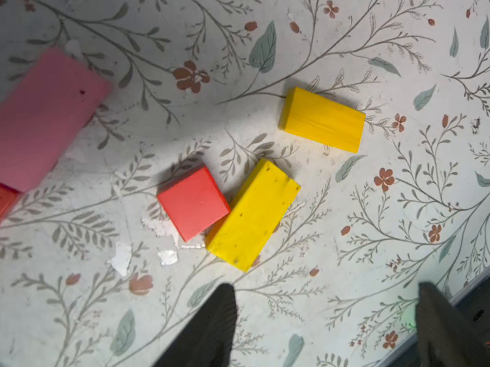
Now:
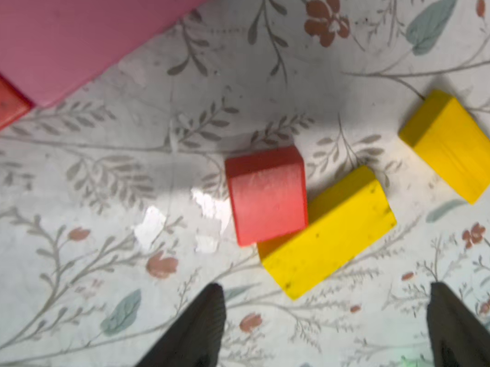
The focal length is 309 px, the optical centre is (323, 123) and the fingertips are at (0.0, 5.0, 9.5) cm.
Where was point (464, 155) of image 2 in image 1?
[326, 120]
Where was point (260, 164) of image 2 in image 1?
[181, 183]
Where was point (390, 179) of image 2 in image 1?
[290, 161]
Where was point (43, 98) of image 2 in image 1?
[23, 186]
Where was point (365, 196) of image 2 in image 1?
[265, 174]
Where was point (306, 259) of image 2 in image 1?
[241, 235]
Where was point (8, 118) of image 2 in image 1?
[6, 205]
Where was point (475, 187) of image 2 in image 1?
[351, 140]
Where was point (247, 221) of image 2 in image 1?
[184, 221]
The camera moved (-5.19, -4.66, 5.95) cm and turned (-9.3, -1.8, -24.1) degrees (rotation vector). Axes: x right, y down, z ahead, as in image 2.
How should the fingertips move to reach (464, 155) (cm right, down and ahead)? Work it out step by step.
Same point in image 1: (326, 120)
Lens distortion: small
Without the rotation = (326, 120) rotated by (9.3, 1.8, 24.1) degrees = (347, 74)
Shift in x = 347 − 464 = -117 px
Pixels from centre = 347 − 323 = 24 px
Depth = (focal length × move right − pixels from centre × move ahead) / shift = (309 × (-5.19) − 24 × 5.95) / (-117) = (-1603.71 − 142.8) / (-117) = -1746.51 / (-117) = 14.9 cm
Right of the camera = (x − centre x) × depth / focal length = (464 − 323) × 14.9 / 309 = 6.8 cm
Down from the camera = (y − centre y) × depth / focal length = (155 − 123) × 14.9 / 309 = 1.5 cm
From the fingertips = (right, down, depth) − fingertips = (6.8, 1.5, 14.9) − (0.0, 5.0, 9.5) = (6.8, -3.5, 5.4) cm
Between the fingers? no
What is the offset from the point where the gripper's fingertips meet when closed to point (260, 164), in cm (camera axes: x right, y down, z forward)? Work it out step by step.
Same point in image 1: (181, 183)
Lens distortion: small
Without the rotation = (181, 183) rotated by (9.3, 1.8, 24.1) degrees = (191, 73)
Shift in y = 73 − 164 = -91 px
Pixels from centre = 73 − 123 = -50 px
Depth = (focal length × move down − pixels from centre × move ahead) / shift = (309 × (-4.66) − (-50) × 5.95) / (-91) = (-1439.94 − (-297.5)) / (-91) = -1142.44 / (-91) = 12.6 cm
Right of the camera = (x − centre x) × depth / focal length = (260 − 323) × 12.6 / 309 = -2.6 cm
Down from the camera = (y − centre y) × depth / focal length = (164 − 123) × 12.6 / 309 = 1.7 cm
From the fingertips = (right, down, depth) − fingertips = (-2.6, 1.7, 12.6) − (0.0, 5.0, 9.5) = (-2.6, -3.3, 3.1) cm
Between the fingers? no
